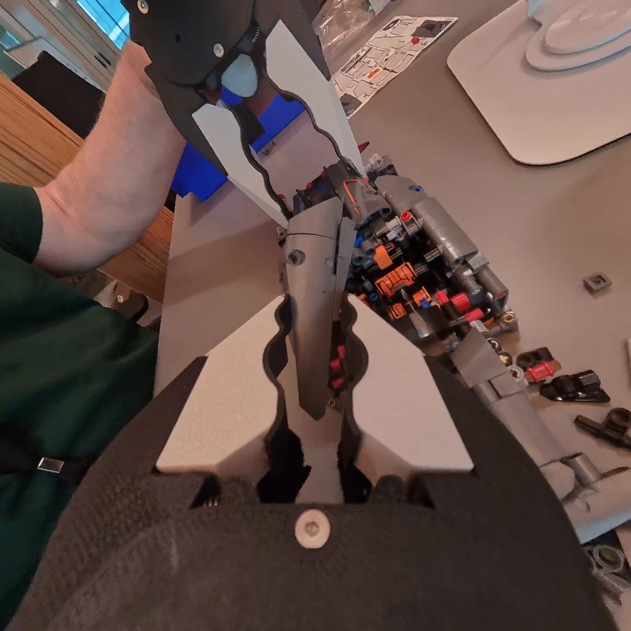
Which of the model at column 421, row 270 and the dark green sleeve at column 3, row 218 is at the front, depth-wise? The model.
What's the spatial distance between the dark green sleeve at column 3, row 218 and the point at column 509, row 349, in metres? Approx. 0.472 metres.
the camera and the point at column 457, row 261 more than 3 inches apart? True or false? True.
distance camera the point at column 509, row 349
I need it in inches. Approx. 6.3 inches.
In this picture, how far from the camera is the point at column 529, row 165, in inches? Approx. 8.2 inches.
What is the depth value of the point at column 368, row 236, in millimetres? Approx. 184 millimetres.
